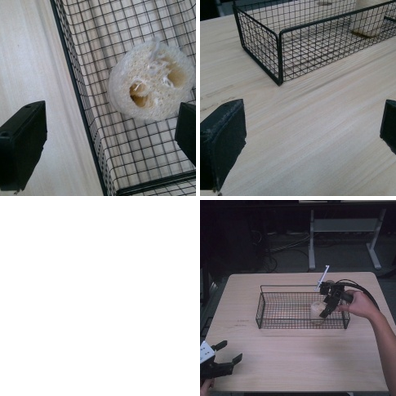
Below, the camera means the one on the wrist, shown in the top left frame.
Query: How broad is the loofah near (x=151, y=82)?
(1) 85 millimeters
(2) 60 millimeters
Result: (2) 60 millimeters
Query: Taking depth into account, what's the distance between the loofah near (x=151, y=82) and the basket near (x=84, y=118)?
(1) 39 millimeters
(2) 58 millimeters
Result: (2) 58 millimeters
